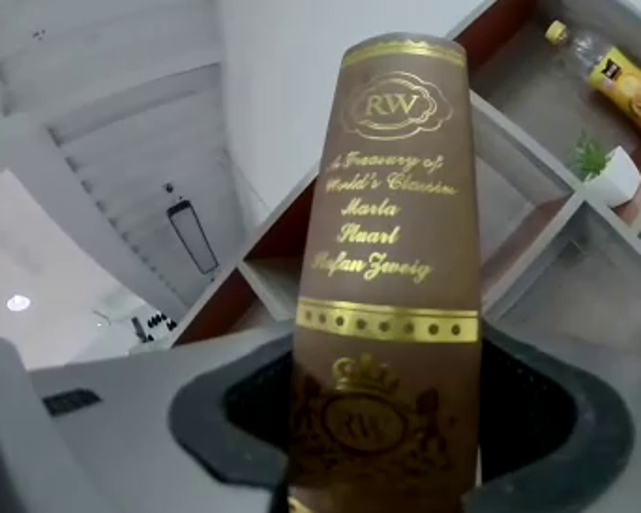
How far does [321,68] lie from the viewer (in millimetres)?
832

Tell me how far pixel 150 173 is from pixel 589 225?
2.528 metres

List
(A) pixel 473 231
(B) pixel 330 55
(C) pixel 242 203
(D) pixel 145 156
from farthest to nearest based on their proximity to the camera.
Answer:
(C) pixel 242 203 > (D) pixel 145 156 > (B) pixel 330 55 > (A) pixel 473 231

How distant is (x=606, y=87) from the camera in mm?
195

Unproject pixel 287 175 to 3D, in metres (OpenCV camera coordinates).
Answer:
(-0.191, -0.438, 1.542)

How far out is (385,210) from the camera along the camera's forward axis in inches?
3.11

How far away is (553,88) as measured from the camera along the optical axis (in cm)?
27.1

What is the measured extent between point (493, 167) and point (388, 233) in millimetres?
341

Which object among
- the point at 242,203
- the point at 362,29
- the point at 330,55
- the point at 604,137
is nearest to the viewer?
the point at 604,137

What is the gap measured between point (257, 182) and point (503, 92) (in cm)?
193.4

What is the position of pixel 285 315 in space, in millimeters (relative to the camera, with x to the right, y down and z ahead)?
(-38, 64, 323)

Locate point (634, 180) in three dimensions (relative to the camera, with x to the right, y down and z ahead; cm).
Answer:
(33.2, -6.2, 17.8)

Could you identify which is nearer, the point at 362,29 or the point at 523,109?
the point at 523,109

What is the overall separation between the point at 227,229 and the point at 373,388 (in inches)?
136.67

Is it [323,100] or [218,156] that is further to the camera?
[218,156]

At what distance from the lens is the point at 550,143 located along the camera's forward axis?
0.288 meters

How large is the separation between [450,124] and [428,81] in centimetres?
1.9

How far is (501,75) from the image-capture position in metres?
0.305

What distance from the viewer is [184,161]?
86.75 inches

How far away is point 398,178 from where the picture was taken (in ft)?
0.258

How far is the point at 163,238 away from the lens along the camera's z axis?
279.3 cm

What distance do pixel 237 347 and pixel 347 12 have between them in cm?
86.5

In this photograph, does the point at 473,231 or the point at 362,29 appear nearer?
the point at 473,231
